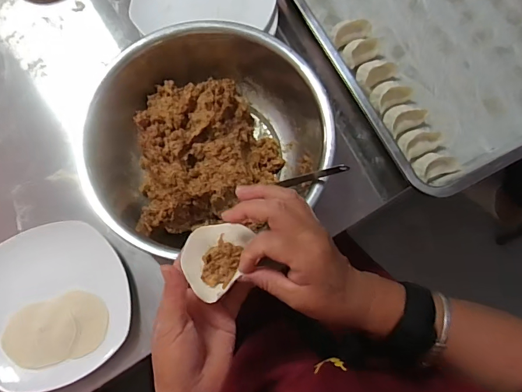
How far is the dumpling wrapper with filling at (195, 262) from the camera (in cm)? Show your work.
Edges: (239, 223), (201, 300)
True size ~ 7.7 cm
Size in the image = sqrt((239 - 201)**2 + (300 - 223)**2) = 86 px
Focal length ~ 410 px
Distance = focal length * true size / size in the image = 410 * 7.7 / 86 = 36.7 cm
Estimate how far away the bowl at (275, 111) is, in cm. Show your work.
Edges: (83, 192), (305, 61)
True size ~ 31.6 cm
Size in the image = sqrt((305 - 83)**2 + (192 - 61)**2) = 258 px
Distance = focal length * true size / size in the image = 410 * 31.6 / 258 = 50.2 cm
